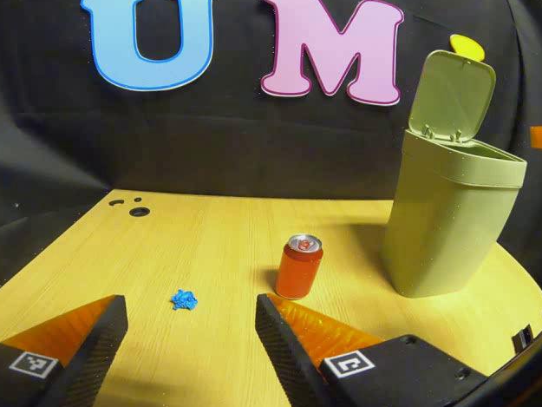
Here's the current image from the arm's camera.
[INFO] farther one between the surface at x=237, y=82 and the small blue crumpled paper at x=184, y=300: the surface at x=237, y=82
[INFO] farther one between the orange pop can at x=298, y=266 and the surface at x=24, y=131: the surface at x=24, y=131
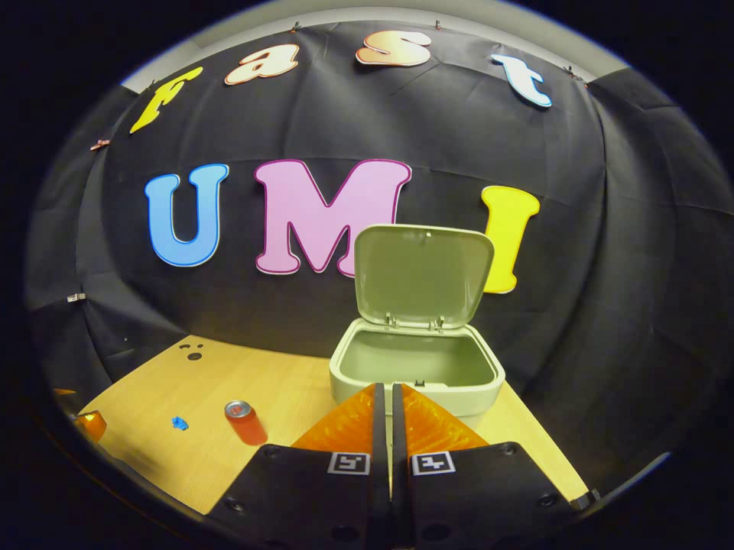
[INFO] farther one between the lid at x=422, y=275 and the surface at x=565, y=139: the surface at x=565, y=139
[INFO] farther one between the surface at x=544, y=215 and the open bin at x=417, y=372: the surface at x=544, y=215
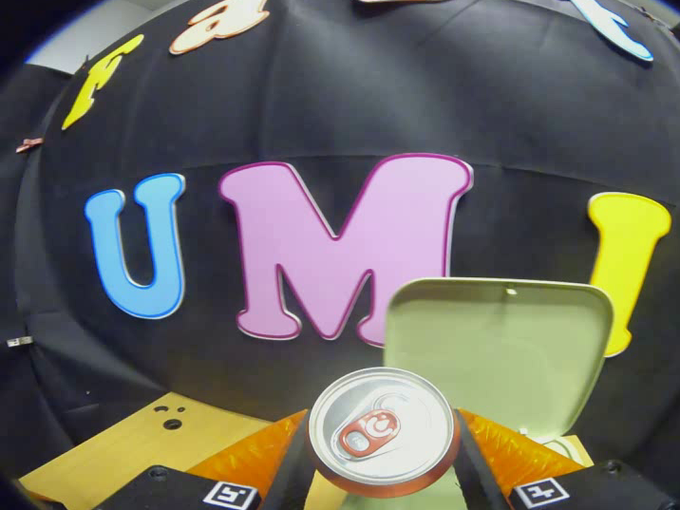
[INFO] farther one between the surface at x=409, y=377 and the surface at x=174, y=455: the surface at x=174, y=455
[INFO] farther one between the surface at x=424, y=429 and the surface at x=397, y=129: the surface at x=397, y=129
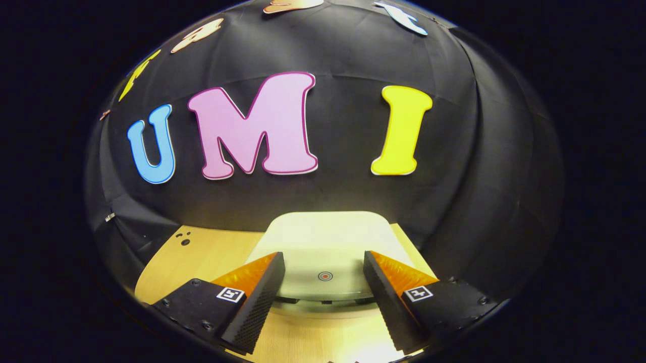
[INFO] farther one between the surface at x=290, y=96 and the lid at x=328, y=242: the surface at x=290, y=96
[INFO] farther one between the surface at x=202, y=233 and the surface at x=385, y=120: the surface at x=202, y=233
